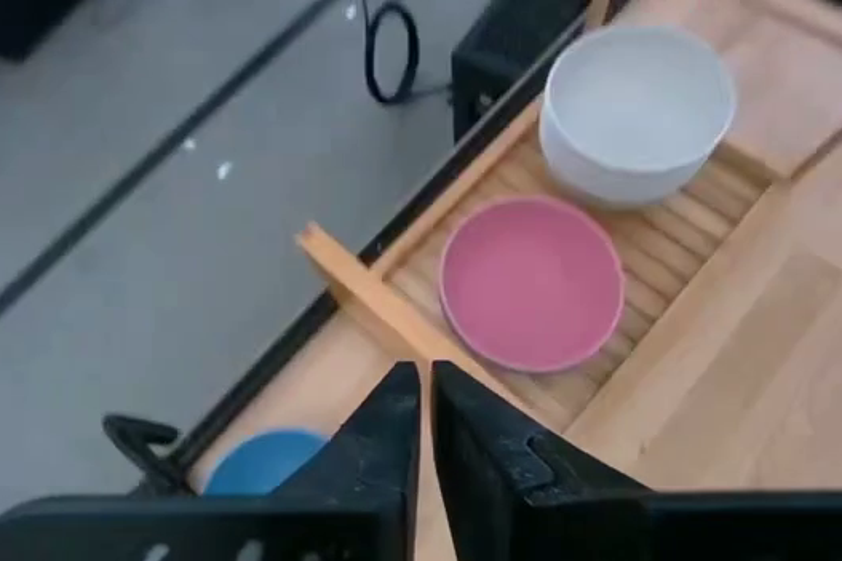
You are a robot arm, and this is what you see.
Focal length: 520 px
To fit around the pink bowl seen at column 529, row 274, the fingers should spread fifteen centimetres.
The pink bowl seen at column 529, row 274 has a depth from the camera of forty-six centimetres.
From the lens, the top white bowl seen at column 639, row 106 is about forty-seven centimetres away.
